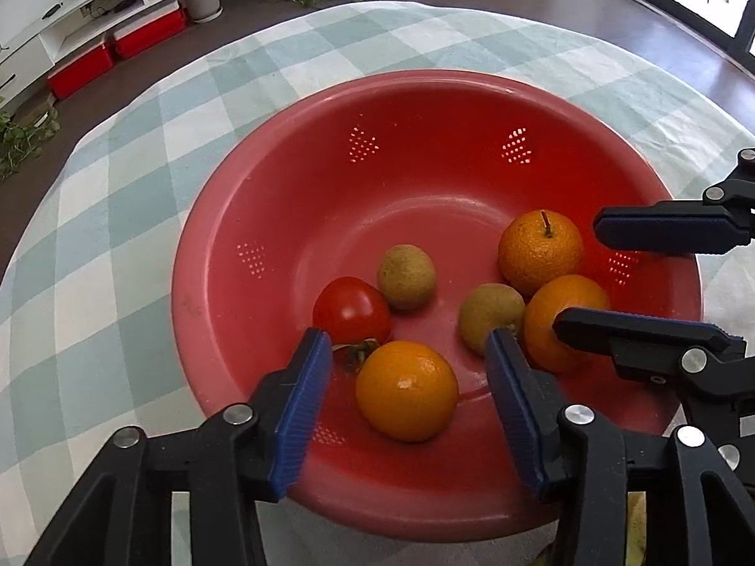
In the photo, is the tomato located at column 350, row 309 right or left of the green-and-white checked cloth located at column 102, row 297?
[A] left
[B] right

B

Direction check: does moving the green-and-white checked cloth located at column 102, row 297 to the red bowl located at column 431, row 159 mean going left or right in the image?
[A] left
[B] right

B

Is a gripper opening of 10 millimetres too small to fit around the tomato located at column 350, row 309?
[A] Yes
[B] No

A

